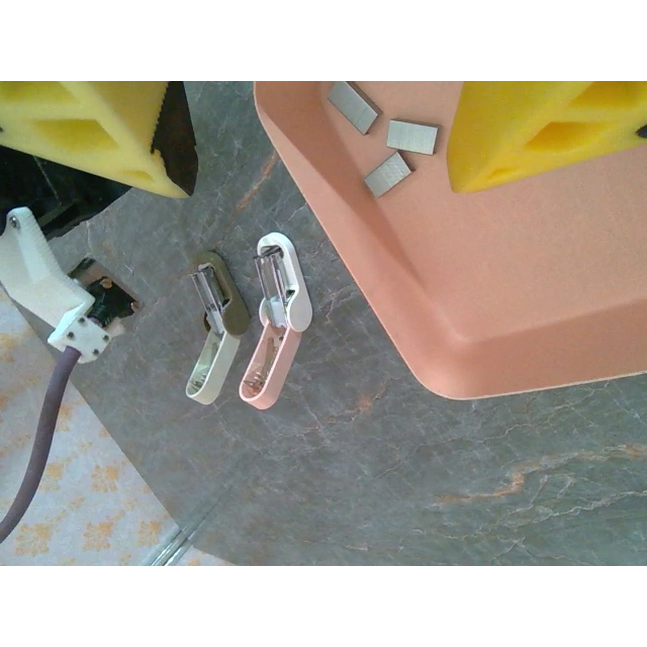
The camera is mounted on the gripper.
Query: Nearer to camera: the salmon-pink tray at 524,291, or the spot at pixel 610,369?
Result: spot at pixel 610,369
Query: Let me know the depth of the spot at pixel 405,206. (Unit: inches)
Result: 8.1
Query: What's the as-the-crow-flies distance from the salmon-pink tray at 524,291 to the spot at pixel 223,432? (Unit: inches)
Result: 14.1
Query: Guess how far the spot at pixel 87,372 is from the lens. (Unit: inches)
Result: 22.7
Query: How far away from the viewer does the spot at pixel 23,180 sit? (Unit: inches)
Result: 7.0
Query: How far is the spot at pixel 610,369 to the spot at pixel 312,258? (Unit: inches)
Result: 6.7
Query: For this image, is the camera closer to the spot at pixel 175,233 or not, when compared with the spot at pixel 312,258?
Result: no
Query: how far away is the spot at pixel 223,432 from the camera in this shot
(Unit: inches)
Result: 17.6
